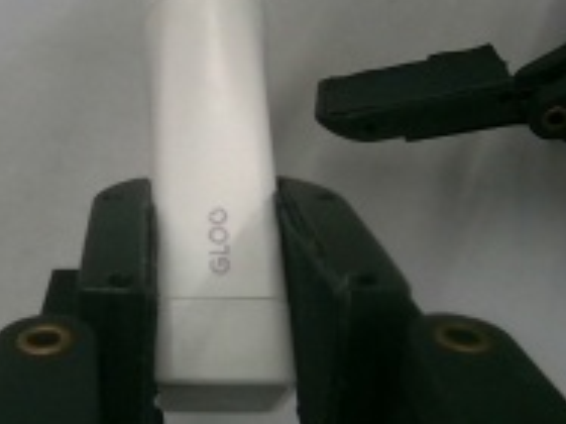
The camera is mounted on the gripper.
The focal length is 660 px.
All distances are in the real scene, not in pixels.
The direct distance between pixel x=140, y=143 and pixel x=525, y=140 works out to 11 centimetres.
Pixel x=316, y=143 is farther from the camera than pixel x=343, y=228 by 11 centimetres.
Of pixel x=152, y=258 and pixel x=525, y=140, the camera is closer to pixel x=152, y=258.
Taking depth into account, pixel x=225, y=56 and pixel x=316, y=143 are 10 centimetres apart.
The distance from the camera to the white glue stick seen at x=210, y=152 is 9 centimetres.
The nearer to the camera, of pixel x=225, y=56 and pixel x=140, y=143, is pixel x=225, y=56.
